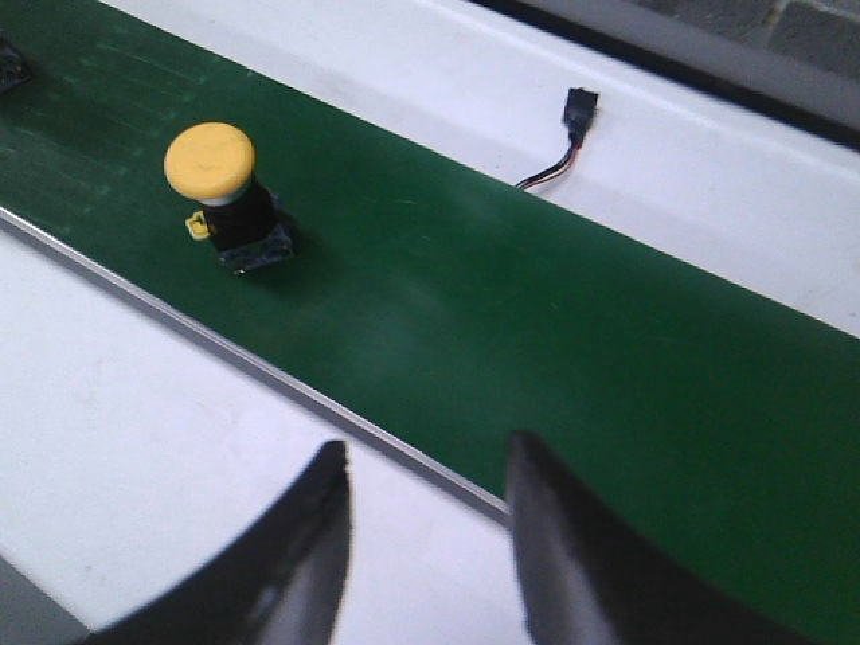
1. Which way should the gripper drift, right or left, to steer clear of the yellow button at (x=210, y=157)?
Right.
2. If the next step is backing off from the yellow button at (x=210, y=157), which way, right or left in the camera image, should the gripper head?
Right.
